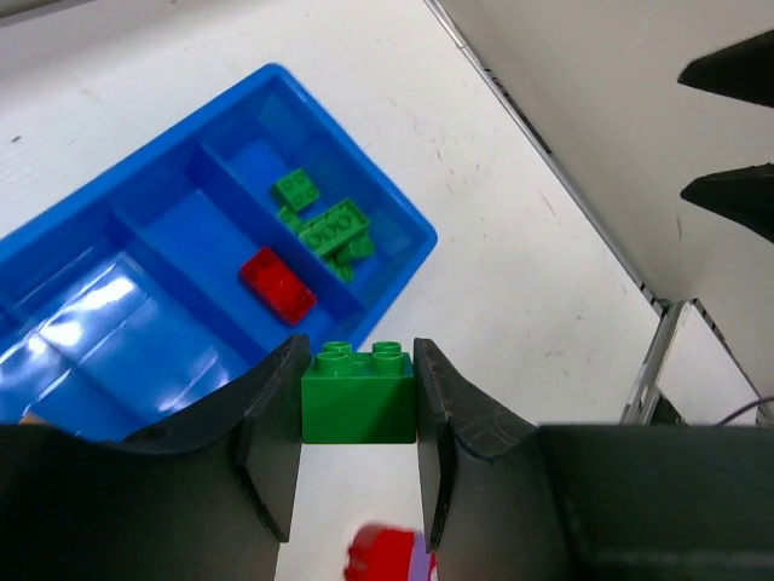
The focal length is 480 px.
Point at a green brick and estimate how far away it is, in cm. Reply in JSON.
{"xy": [356, 393], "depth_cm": 12.9}
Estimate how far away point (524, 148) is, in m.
0.654
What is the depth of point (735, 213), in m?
0.186
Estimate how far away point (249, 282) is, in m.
0.384
